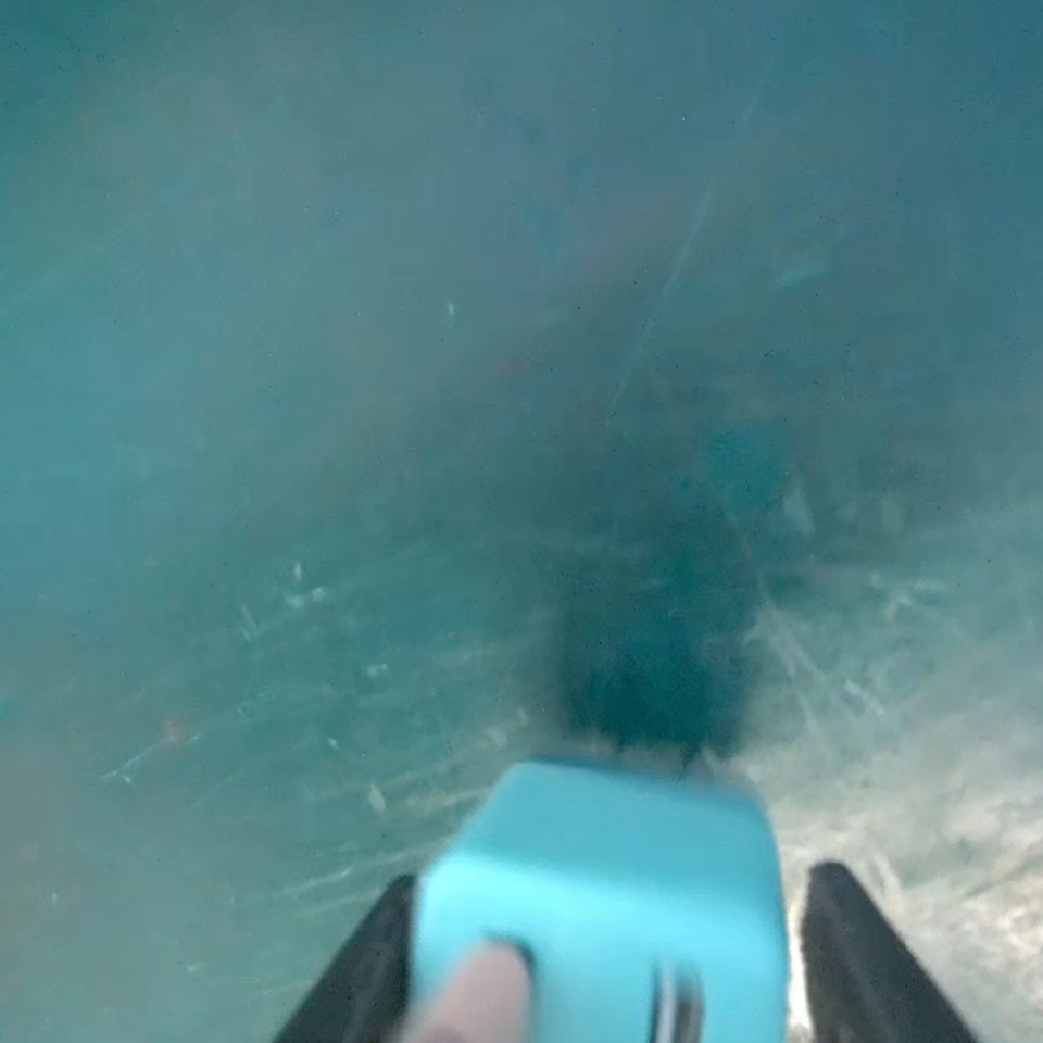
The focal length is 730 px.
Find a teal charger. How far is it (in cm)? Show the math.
Position in the image: (617, 868)
Edges: (413, 929), (786, 985)
Size in the image = sqrt((786 - 413)^2 + (985 - 929)^2) = 377 px
Physical size ≈ 4.2 cm
Distance = focal length * physical size / size in the image = 730 * 4.2 / 377 = 8.1 cm
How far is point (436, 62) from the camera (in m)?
0.13
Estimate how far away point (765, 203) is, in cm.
12.1
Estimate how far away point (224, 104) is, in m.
0.13
